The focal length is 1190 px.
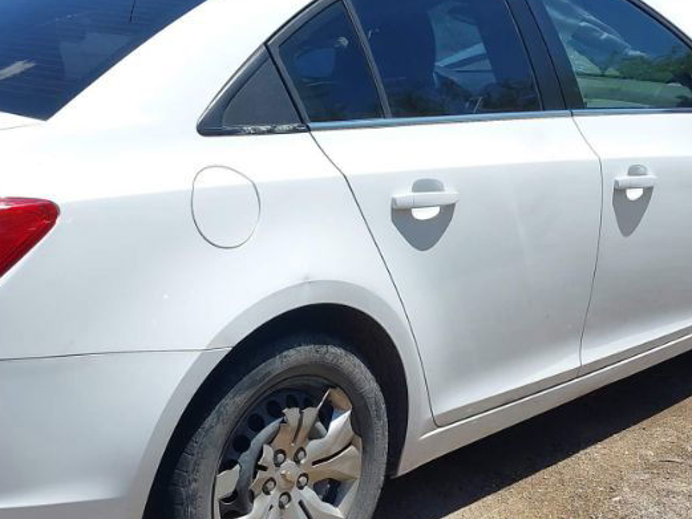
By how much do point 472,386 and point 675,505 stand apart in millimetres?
903

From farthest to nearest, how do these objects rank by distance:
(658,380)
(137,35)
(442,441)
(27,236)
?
1. (658,380)
2. (442,441)
3. (137,35)
4. (27,236)

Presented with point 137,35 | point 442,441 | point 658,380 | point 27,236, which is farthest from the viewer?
point 658,380

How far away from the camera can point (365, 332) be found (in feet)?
10.2

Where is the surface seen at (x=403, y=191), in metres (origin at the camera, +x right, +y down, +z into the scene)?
(0.15, -0.18, 3.11)

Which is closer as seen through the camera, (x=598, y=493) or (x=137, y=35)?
(x=137, y=35)

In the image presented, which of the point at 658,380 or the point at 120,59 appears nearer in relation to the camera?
the point at 120,59

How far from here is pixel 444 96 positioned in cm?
343

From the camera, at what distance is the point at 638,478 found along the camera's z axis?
4.06 m

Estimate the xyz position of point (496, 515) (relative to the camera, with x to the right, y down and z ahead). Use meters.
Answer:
(0.47, 0.80, 3.74)

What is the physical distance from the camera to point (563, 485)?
3.98m

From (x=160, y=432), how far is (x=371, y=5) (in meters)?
1.40

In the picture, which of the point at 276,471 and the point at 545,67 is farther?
the point at 545,67

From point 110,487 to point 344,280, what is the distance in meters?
0.78

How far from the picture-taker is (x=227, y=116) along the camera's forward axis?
283 cm

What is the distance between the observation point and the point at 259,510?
2892 mm

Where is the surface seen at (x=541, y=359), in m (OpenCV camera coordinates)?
(0.59, 0.31, 3.68)

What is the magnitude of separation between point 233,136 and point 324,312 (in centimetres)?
50

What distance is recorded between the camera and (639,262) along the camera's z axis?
13.0 ft

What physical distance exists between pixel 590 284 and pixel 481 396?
22.2 inches

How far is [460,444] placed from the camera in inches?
139

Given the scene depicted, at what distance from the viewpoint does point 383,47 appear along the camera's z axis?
3.31 metres

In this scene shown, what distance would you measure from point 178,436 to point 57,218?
588 mm
